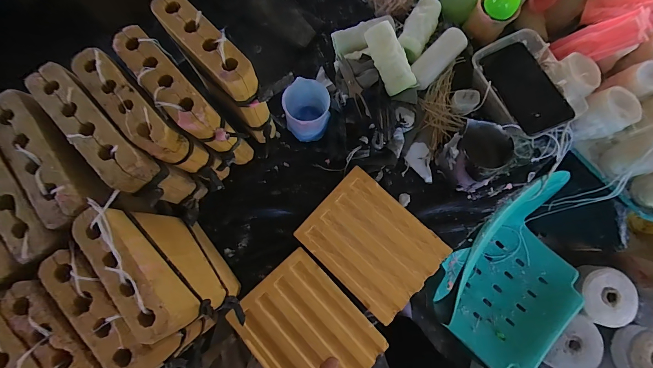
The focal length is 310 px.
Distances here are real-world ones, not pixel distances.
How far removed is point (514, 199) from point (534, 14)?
14.13 inches

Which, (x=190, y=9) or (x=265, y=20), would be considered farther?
(x=265, y=20)

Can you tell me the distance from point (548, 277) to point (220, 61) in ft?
3.101

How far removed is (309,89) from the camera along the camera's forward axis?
52.2 cm

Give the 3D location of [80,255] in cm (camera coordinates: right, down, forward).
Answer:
(-27.2, 7.9, 34.2)

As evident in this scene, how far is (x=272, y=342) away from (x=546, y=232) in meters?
1.053

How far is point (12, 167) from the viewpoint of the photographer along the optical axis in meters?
0.375

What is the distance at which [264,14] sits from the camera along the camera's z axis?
0.628 m

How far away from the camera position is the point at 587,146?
0.574 m

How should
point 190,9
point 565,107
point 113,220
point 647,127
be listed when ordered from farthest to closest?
point 647,127
point 565,107
point 190,9
point 113,220

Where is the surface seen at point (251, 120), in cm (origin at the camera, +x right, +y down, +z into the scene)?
(-11.9, -10.0, 49.3)

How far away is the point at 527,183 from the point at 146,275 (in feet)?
1.913

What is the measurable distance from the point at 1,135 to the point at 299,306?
45.6 cm

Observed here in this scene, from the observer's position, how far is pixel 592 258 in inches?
44.17

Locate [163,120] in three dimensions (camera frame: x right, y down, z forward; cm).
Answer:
(-20.5, -8.0, 39.1)

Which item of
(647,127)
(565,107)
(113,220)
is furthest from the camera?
(647,127)

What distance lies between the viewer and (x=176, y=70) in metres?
0.387

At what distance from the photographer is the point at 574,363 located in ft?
3.432

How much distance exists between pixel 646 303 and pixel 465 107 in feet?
4.226

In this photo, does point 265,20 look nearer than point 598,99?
No

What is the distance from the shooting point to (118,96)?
380 mm

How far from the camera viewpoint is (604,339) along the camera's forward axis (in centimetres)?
106.0

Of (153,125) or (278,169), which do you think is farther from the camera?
(278,169)
